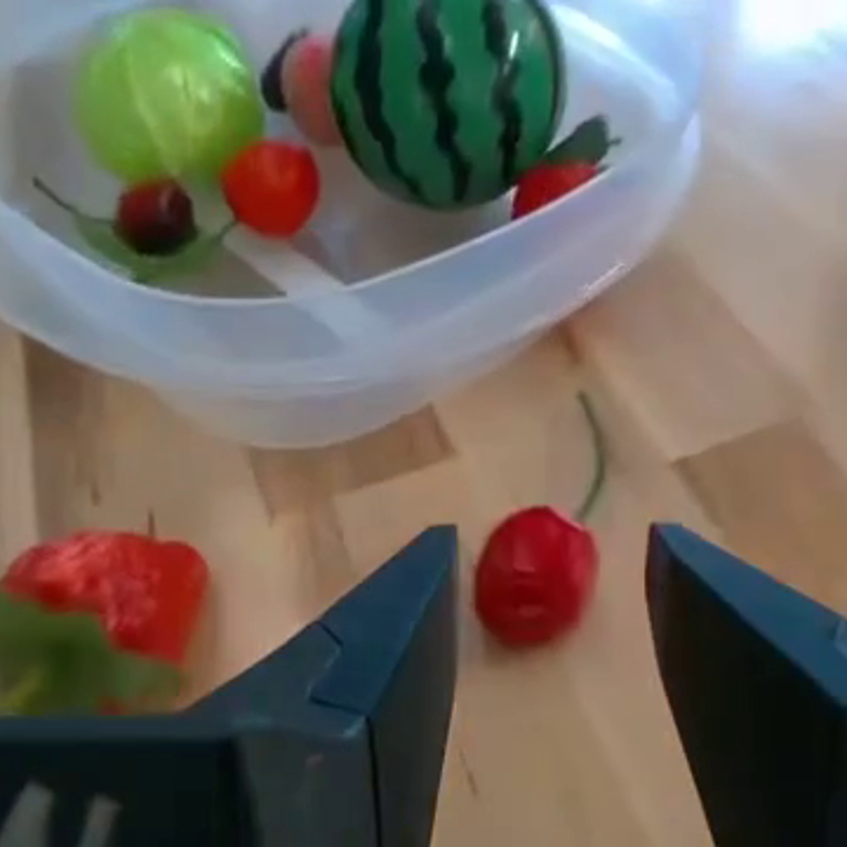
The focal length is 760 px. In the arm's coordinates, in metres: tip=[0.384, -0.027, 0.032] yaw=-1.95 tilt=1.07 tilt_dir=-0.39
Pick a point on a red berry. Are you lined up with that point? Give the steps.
Red berry: at (535, 568)
Where the gripper would land, going straight down: (539, 678)
Gap right in the image ≈ -0.001 m
Gap up in the image ≈ 0.014 m
Image right, in the arm's axes = (cos(yaw), sin(yaw)) = (cos(-1.95), sin(-1.95)) = (-0.370, -0.929)
Image up, in the arm's axes = (-sin(yaw), cos(yaw)) = (0.929, -0.370)
Move = gap right * image right + gap up * image up = -0.001 * (-0.370, -0.929) + 0.014 * (0.929, -0.370) = (0.013, -0.004) m
Target = tip + move = (0.384, -0.027) + (0.013, -0.004) = (0.397, -0.031) m
Length of the move = sqrt(0.013^2 + (-0.004)^2) = 0.014 m
Lined up (within 0.02 m)? 0.014 < 0.02, so yes
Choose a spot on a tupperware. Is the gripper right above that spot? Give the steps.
Tupperware: at (358, 316)
Where the gripper would land, going straight down: (539, 678)
Gap right in the image ≈ -0.034 m
Gap up in the image ≈ 0.045 m
Image right, in the arm's axes = (cos(yaw), sin(yaw)) = (cos(-1.95), sin(-1.95)) = (-0.370, -0.929)
Image up, in the arm's axes = (-sin(yaw), cos(yaw)) = (0.929, -0.370)
Move = gap right * image right + gap up * image up = -0.034 * (-0.370, -0.929) + 0.045 * (0.929, -0.370) = (0.054, 0.015) m
Target = tip + move = (0.384, -0.027) + (0.054, 0.015) = (0.438, -0.012) m
Length of the move = sqrt(0.054^2 + 0.015^2) = 0.056 m
Lined up (within 0.02 m)? 0.056 >= 0.02, so no
